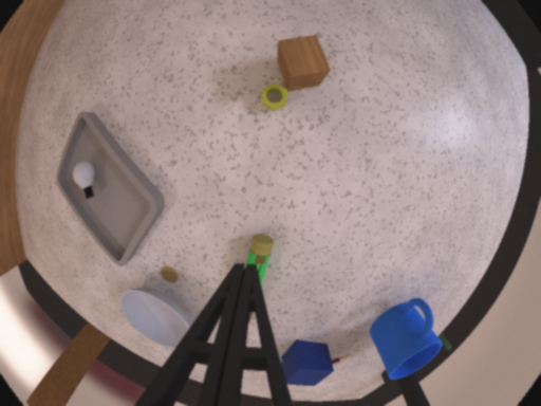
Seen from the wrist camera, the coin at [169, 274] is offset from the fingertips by 100 millimeters left.
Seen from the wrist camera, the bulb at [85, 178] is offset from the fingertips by 180 millimeters left.
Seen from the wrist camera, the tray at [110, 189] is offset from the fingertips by 160 millimeters left.
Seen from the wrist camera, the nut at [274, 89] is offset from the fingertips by 13 millimeters right.
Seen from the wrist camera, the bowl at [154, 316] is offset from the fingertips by 146 millimeters left.
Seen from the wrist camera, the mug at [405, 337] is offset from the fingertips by 163 millimeters right.
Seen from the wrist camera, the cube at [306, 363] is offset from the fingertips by 53 millimeters right.
